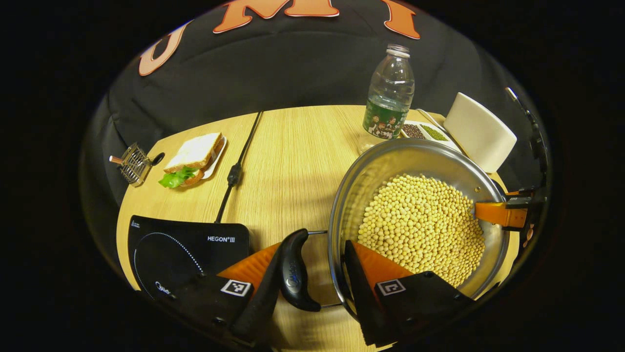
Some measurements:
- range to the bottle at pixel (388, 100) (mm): 151
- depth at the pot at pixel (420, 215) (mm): 163
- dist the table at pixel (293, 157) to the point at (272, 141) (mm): 72
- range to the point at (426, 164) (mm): 183
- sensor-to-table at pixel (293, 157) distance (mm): 262
